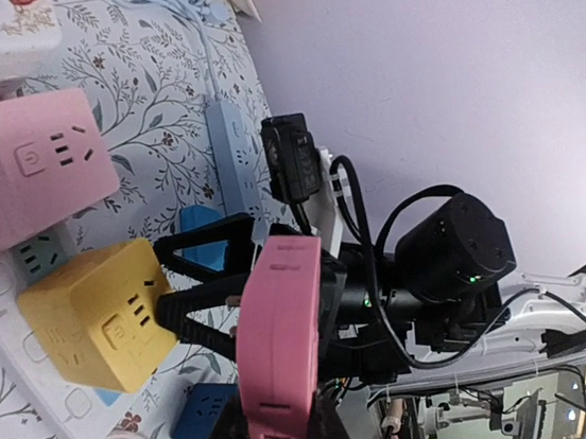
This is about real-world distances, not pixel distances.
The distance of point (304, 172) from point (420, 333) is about 6.6in.
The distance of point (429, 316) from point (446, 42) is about 19.6in.
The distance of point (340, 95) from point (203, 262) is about 17.0in.
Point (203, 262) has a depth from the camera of 13.1in.
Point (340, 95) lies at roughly 24.7in from the camera.
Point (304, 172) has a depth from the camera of 8.3in.
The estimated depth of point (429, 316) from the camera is 10.5in.
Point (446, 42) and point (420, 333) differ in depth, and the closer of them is point (420, 333).
